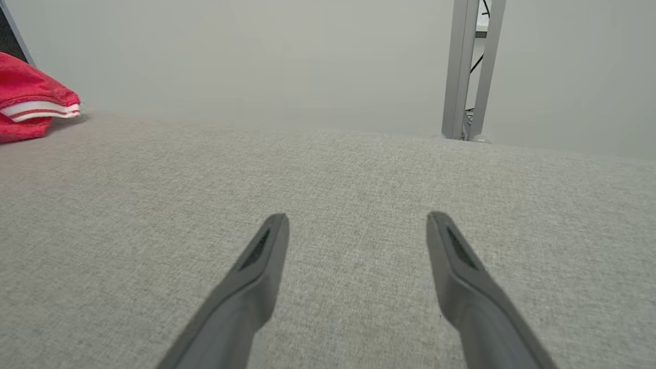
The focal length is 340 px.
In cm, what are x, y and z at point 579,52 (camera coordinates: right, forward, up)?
(34.9, 44.9, 18.5)

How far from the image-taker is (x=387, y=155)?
0.27 metres

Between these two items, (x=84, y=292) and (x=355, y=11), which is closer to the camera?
(x=84, y=292)

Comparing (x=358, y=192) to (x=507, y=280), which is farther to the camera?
(x=358, y=192)

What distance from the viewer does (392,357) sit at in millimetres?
118

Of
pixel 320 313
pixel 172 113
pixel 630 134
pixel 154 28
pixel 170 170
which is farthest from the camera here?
pixel 172 113

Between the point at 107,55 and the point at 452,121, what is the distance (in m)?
0.73

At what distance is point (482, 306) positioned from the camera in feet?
0.22

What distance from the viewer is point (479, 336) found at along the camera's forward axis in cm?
6.5

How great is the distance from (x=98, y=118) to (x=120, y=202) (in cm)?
24.5

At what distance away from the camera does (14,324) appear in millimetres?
145

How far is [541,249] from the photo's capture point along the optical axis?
0.514 feet

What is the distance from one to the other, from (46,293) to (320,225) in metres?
0.13

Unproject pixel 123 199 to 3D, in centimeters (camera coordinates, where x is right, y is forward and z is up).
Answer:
(-12.9, 22.3, -1.0)

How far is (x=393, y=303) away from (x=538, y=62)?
494mm

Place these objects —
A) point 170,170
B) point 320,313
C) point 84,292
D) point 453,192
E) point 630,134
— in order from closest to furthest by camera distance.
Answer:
point 320,313
point 84,292
point 453,192
point 170,170
point 630,134

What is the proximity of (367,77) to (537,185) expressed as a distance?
0.41 metres

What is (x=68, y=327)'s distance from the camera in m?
0.14

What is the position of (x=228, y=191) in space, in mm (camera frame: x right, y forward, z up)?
(-63, 221, -5)

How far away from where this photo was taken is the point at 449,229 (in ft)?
0.30

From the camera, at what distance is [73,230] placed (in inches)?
7.78

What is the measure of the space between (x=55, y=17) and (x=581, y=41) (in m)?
1.00
